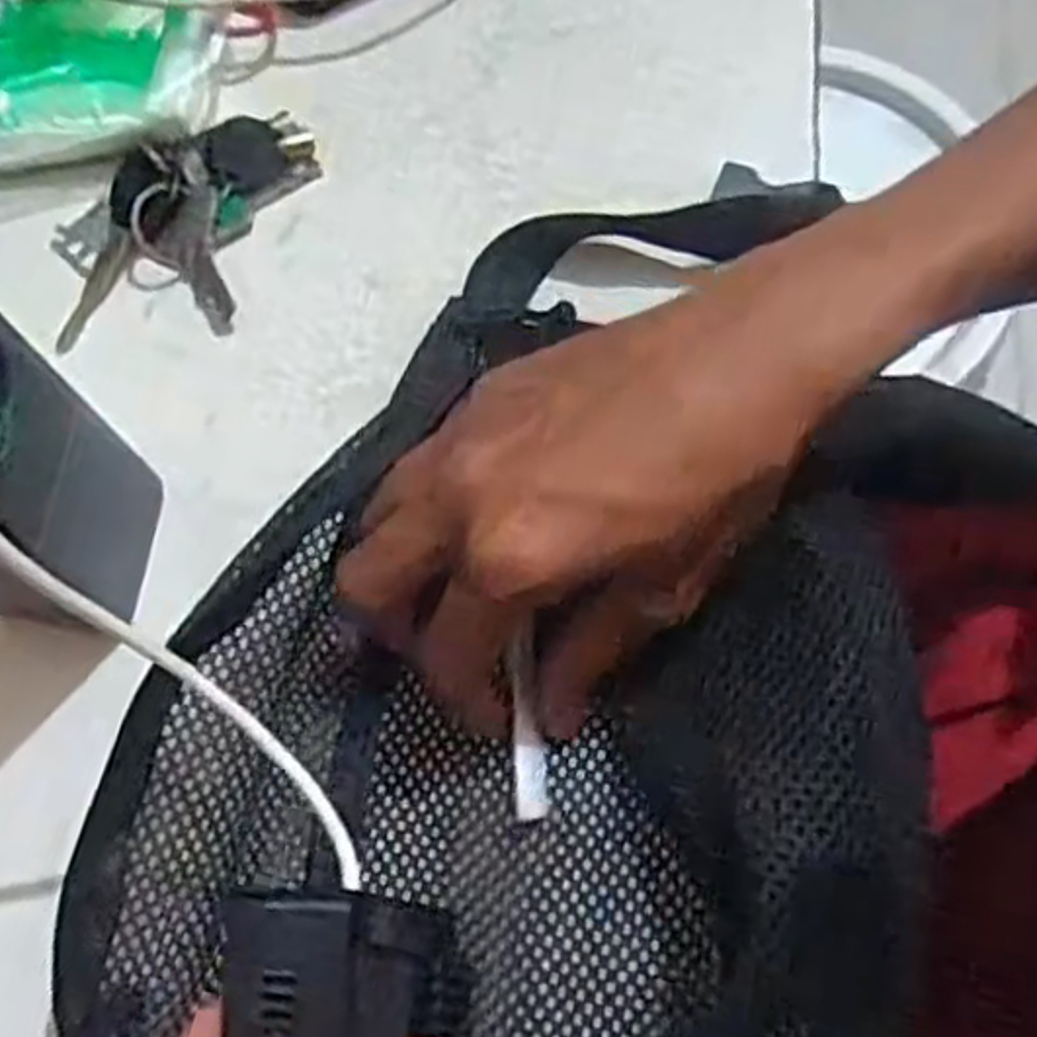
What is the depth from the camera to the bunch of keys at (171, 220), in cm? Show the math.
Edges: (59, 354), (311, 133)
Real span across the line of sight ≈ 12.0 cm
Span in the image = √((311 − 59)² + (354 − 133)²) = 335 px
Focal length ≈ 1210 px
Depth = focal length × real span / span in the image = 1210 × 12.0 / 335 = 43.3 cm
